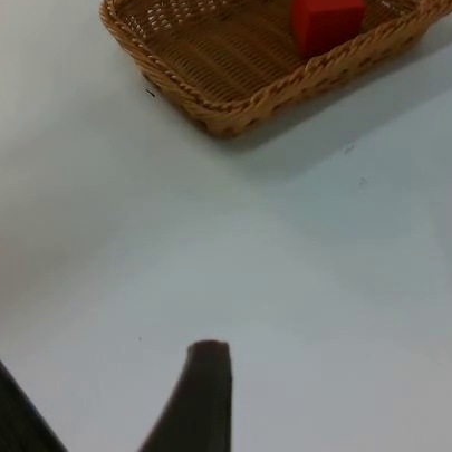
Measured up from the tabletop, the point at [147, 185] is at 0 inches.
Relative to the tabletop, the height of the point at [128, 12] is 2 inches.
